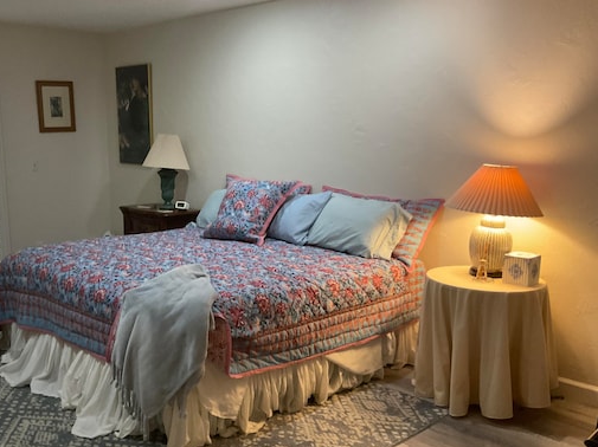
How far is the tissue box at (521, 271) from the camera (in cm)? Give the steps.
Edges: (502, 269), (540, 269)
Actual span ≈ 17.9 cm
Span in the image = 540 - 502 = 38 px
Focal length ≈ 630 px
Distance from the camera = focal length × actual span / span in the image = 630 × 17.9 / 38 = 296.8 cm
